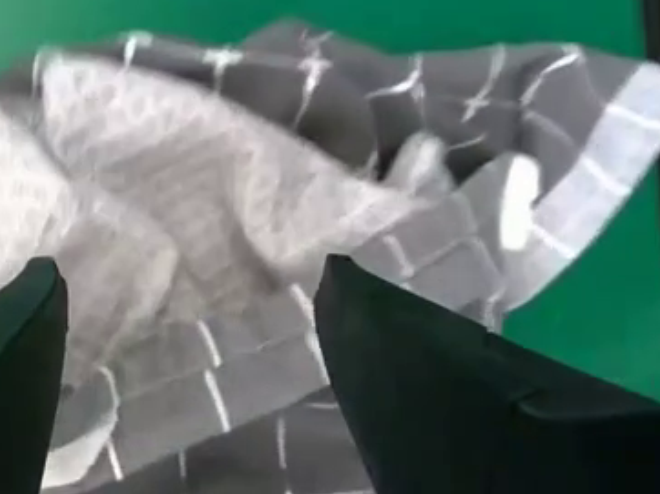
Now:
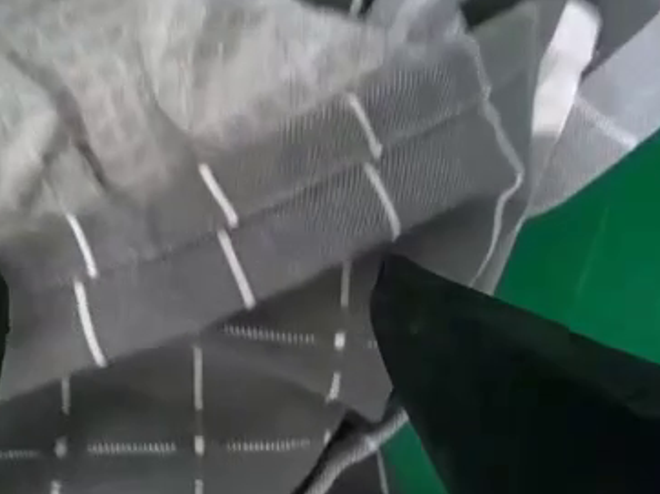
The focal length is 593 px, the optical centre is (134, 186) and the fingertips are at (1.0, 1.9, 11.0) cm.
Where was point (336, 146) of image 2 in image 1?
[383, 269]
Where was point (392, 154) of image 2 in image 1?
[421, 273]
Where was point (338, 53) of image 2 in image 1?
[376, 206]
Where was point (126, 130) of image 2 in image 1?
[216, 259]
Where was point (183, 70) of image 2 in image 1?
[266, 219]
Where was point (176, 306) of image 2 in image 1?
[278, 386]
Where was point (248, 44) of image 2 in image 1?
[307, 198]
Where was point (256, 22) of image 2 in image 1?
[309, 182]
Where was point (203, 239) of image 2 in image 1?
[294, 336]
